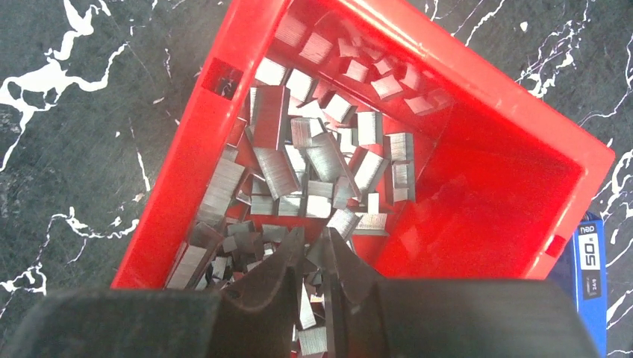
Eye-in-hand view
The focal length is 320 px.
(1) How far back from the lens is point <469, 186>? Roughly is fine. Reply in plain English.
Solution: Its depth is about 5 in.
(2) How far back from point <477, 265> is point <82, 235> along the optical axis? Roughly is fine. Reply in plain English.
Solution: Close to 1 in.
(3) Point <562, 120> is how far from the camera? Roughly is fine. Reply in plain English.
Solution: Approximately 4 in.
